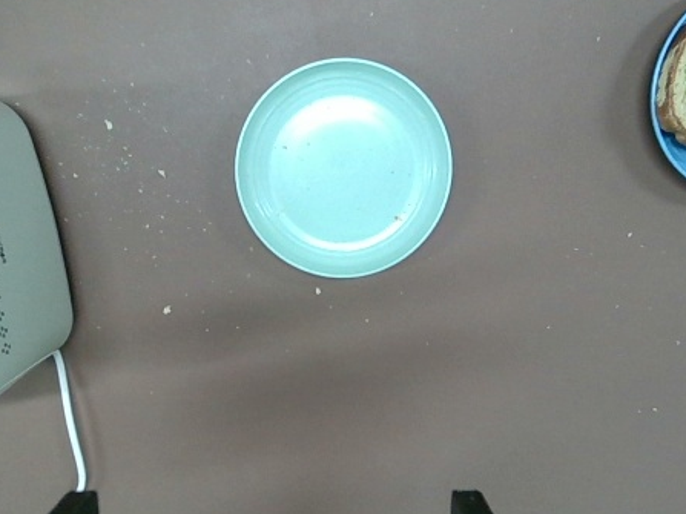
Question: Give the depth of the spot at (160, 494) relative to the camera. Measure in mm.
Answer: about 615 millimeters

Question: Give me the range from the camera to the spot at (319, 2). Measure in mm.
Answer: about 541 millimeters

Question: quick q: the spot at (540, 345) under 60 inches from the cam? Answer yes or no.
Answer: yes

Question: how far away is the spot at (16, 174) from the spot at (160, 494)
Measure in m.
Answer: about 0.357 meters

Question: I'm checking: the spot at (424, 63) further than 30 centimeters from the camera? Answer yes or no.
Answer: yes

